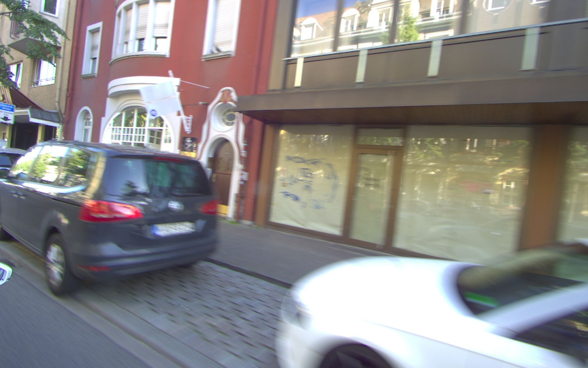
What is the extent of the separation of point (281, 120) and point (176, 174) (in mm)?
4561

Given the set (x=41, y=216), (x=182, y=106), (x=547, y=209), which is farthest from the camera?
(x=182, y=106)

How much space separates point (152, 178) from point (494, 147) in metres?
5.88

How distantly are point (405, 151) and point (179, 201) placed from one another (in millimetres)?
4808

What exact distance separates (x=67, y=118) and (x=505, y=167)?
17528mm

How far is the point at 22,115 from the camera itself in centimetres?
1483

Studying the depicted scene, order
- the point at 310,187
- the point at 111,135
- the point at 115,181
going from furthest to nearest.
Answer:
the point at 111,135 > the point at 310,187 > the point at 115,181

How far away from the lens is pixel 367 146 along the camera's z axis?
692cm

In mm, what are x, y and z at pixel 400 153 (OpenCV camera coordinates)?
(2285, -816, 6568)

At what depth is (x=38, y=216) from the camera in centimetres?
371

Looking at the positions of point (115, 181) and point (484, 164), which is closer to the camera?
point (115, 181)

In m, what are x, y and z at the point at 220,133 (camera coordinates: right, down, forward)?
(-2.28, -1.73, 9.25)

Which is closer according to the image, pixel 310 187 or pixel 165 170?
pixel 165 170

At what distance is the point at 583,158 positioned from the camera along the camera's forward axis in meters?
5.06

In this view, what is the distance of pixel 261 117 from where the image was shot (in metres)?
7.79

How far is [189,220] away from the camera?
3729 mm

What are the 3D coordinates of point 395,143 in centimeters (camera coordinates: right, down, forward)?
(220, -102, 663)

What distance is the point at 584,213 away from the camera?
5.03 meters

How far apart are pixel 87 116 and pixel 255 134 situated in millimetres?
10331

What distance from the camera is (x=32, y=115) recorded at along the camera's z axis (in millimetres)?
13879

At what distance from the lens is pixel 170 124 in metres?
10.6

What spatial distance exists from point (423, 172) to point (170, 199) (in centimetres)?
504

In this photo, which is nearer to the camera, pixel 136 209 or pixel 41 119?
pixel 136 209
